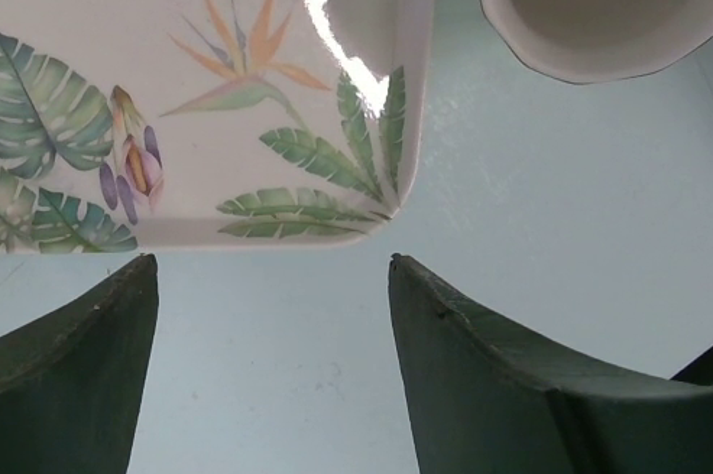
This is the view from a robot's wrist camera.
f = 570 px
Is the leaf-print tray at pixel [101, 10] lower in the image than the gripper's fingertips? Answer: no
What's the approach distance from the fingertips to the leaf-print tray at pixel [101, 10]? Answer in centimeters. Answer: 14.1 cm
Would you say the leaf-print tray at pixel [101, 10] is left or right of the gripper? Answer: left
